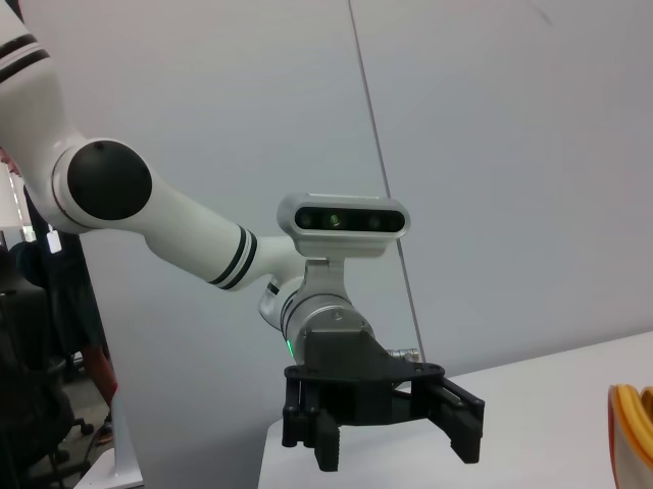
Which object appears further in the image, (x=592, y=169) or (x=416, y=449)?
(x=592, y=169)

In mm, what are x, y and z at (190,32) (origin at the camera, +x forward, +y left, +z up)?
(795, 183, 273)

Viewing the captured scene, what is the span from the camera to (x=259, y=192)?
82.1 cm

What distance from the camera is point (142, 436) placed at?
84.2cm

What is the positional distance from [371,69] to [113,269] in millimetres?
429

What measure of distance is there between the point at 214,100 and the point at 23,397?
50.54 inches

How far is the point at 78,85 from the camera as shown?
79.1 centimetres

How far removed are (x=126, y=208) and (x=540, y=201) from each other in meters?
0.583

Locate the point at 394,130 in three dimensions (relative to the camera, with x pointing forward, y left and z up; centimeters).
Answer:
(82.4, -8.1, 15.4)

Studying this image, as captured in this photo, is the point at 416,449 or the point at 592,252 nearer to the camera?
the point at 416,449

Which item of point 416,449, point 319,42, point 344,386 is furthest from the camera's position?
point 319,42

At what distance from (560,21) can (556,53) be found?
0.134ft

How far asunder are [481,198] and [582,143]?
15.5 centimetres

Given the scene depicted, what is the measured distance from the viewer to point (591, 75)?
2.744 ft

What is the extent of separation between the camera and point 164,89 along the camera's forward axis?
2.622 ft

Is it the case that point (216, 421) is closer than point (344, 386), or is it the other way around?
point (344, 386)

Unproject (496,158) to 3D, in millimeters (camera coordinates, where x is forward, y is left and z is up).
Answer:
(839, -220, 119)

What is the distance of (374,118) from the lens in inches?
32.33

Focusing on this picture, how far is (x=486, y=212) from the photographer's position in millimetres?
846

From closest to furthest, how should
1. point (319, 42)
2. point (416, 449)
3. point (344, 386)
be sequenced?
point (344, 386), point (416, 449), point (319, 42)

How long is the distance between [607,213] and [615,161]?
0.235 feet

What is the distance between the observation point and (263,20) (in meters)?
0.798

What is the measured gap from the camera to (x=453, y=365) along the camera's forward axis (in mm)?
866
